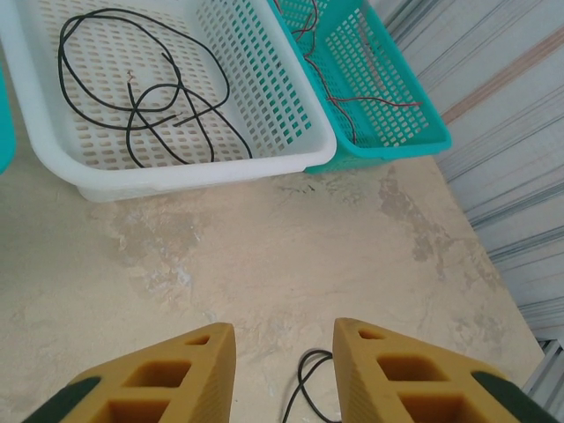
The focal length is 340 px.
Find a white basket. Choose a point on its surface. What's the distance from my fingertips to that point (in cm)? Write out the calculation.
Where the fingertips would meet: at (281, 334), depth ≈ 9.4 cm
White basket: at (288, 136), depth ≈ 38.7 cm
Ahead = object depth − fingertip depth = 38.7 − 9.4 = 29.3 cm
Right of the fingertips ≈ 1.1 cm
Down from the fingertips ≈ -11.6 cm
Distance = √(ahead² + right² + down²) = √(29.3² + 1.1² + (-11.6)²) = 31.5 cm
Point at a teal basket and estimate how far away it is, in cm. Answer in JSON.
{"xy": [361, 63], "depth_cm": 60.2}
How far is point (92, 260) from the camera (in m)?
0.284
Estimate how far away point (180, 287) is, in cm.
31.3
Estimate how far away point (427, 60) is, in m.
0.746
